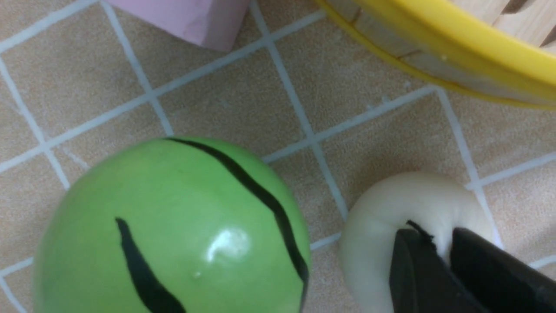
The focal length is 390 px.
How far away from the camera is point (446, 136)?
14.3 centimetres

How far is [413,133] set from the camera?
14.3 centimetres

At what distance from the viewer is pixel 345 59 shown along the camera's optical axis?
0.141 m

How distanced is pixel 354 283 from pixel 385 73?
73mm

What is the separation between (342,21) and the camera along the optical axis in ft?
0.417

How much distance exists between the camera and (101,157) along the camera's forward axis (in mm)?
153

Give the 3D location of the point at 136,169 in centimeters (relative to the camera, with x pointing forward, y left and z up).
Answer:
(9.1, 3.4, -0.2)

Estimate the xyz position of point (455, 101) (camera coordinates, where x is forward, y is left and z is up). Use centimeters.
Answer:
(14.0, -6.2, 2.1)

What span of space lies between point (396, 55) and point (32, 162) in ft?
0.462

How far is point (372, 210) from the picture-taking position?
123mm

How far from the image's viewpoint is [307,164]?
0.486ft

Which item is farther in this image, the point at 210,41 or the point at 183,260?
the point at 210,41

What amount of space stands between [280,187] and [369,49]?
58mm

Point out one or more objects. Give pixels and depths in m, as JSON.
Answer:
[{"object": "watermelon ball", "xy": [169, 225], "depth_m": 0.085}, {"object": "steamer basket", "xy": [434, 47], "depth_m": 0.076}, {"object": "off-white bun", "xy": [387, 213], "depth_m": 0.120}]

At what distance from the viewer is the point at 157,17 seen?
107 mm

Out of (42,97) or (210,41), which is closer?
(210,41)

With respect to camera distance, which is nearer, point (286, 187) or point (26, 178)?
point (286, 187)

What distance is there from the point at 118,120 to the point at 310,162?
7.5 cm
